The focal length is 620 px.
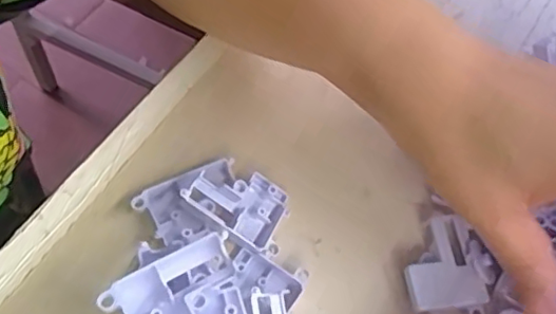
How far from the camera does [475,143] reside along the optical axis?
0.22 meters

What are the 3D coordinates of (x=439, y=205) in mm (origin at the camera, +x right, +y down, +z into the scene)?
(83, 25, 315)

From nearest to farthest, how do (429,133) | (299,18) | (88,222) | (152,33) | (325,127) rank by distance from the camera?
(429,133) < (299,18) < (88,222) < (325,127) < (152,33)

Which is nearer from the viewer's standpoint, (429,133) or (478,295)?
(429,133)

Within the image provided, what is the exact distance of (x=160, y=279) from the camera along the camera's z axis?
0.23 meters

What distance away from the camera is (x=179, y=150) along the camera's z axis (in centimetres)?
32.6

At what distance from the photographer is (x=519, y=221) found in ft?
0.74

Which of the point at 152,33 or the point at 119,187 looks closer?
the point at 119,187

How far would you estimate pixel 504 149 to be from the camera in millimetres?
215

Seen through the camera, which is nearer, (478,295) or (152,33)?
(478,295)

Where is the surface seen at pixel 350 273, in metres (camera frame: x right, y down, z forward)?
(0.035, 0.056, 0.297)

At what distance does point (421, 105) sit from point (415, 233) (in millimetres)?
101

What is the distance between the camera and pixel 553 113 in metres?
0.20

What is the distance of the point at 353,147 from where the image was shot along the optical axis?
33.2 cm

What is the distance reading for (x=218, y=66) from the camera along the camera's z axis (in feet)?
1.15

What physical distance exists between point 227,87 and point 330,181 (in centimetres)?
8.0

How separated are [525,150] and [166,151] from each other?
0.18 metres

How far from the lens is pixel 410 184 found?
0.32 m

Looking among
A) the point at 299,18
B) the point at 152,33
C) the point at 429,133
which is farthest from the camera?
the point at 152,33

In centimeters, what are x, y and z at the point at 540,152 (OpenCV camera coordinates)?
(8.9, -0.1, 20.9)

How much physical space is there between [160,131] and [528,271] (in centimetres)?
19.5

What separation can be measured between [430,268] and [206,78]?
0.16 metres

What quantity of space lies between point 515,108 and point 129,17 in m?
1.12
